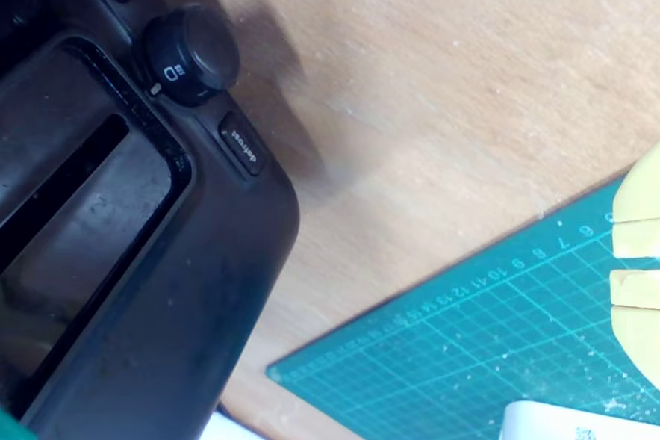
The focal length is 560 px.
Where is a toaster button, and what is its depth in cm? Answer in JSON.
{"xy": [240, 144], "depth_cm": 24.8}
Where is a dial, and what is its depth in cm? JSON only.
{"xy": [192, 46], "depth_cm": 21.0}
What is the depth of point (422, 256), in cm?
34.1
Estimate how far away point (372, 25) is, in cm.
24.7
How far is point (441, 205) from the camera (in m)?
0.307
